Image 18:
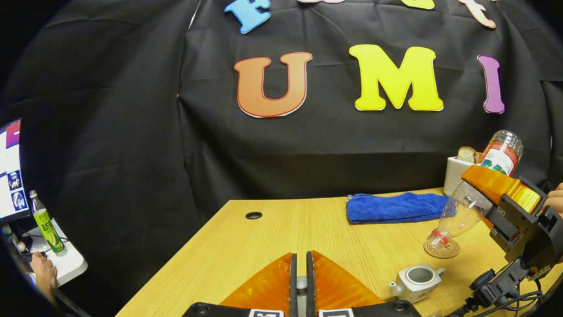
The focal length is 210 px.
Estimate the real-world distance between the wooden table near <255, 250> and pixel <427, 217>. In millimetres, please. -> The segment joining the wooden table near <255, 250> and pixel <427, 217> has a length of 460 millimeters.
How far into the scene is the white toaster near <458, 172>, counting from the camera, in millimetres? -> From where the picture was taken, the white toaster near <458, 172> is about 484 millimeters away.
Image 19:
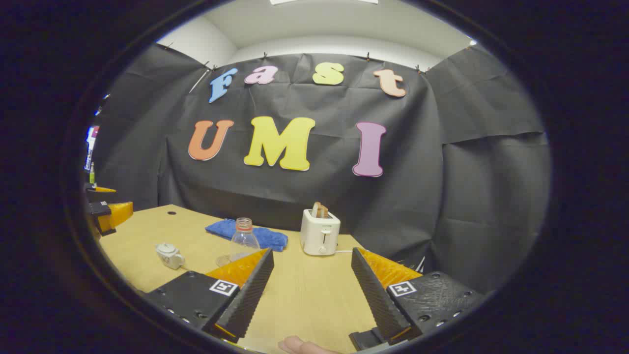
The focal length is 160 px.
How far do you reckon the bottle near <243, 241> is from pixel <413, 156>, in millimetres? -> Measured in 3D, the distance from the bottle near <243, 241> to pixel <413, 156> is 823 millimeters.
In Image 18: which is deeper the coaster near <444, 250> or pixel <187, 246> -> Between the coaster near <444, 250> and pixel <187, 246>, the more distant from the lens is pixel <187, 246>.
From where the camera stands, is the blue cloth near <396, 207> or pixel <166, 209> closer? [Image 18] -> Between the blue cloth near <396, 207> and pixel <166, 209>, the one more in the foreground is the blue cloth near <396, 207>.
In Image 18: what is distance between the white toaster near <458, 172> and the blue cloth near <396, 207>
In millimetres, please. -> The blue cloth near <396, 207> lies at a distance from the white toaster near <458, 172> of about 284 millimeters.
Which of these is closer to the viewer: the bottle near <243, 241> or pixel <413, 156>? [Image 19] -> When the bottle near <243, 241> and pixel <413, 156> are compared by distance to the camera, the closer is the bottle near <243, 241>.
